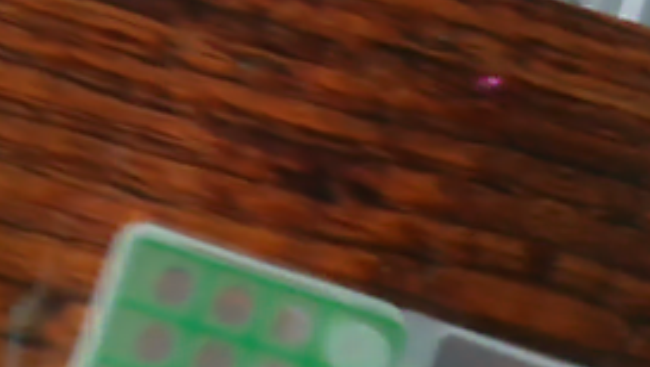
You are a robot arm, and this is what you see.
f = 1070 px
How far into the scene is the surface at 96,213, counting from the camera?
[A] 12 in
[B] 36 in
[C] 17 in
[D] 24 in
[C]
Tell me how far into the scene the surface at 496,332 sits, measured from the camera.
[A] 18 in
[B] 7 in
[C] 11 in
[A]
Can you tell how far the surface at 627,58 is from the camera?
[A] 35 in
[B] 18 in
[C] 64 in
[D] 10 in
[B]
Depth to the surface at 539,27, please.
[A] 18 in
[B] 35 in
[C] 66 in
[A]
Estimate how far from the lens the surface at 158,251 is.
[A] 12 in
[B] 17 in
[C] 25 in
[A]
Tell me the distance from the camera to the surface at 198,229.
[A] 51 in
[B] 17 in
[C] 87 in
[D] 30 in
[B]
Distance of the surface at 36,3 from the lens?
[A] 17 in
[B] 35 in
[A]
